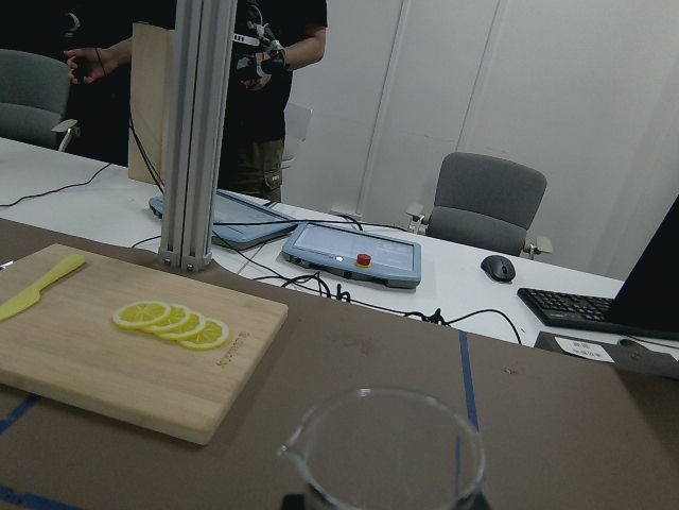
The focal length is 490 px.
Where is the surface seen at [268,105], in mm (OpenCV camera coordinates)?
(-236, -484, 1609)

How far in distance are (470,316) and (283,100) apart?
3.472ft

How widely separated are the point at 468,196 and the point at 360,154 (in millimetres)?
666

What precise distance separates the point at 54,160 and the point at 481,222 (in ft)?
5.15

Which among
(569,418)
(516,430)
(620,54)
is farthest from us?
(620,54)

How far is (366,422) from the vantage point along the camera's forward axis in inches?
12.76

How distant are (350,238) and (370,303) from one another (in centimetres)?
25.3

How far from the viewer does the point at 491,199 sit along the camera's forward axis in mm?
2094

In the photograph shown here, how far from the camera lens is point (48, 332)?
0.48 m

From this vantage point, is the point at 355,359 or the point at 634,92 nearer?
the point at 355,359

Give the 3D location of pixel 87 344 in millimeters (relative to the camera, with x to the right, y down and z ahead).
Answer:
(-247, 89, 477)

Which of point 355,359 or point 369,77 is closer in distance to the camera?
point 355,359

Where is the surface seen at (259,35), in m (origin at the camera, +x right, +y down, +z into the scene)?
(-0.202, -0.541, 1.219)

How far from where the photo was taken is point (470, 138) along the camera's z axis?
2.43 m

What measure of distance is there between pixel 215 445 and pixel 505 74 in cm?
230.8

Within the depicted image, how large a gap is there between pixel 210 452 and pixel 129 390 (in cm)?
9.2

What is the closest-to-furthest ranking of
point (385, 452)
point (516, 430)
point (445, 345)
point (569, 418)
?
1. point (385, 452)
2. point (516, 430)
3. point (569, 418)
4. point (445, 345)

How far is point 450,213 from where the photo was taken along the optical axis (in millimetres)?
2119

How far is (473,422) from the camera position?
0.51 meters

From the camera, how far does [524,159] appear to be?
7.986ft

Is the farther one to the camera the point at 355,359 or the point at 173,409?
the point at 355,359

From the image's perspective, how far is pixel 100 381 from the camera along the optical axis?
434 millimetres

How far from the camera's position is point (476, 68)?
2309 mm
